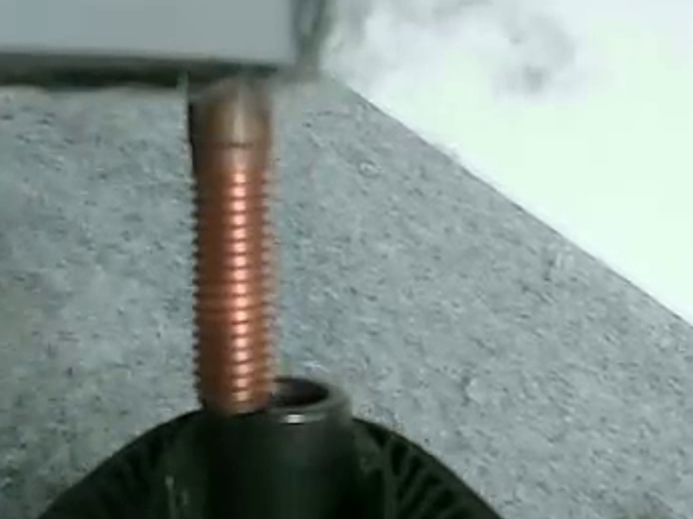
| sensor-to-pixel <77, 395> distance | 10.2 inches |
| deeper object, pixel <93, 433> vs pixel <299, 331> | pixel <299, 331> |
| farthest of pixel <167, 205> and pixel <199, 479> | pixel <167, 205> |
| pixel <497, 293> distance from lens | 15.7 inches |
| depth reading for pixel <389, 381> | 12.7 inches |
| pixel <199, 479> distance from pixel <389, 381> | 8.3 inches |
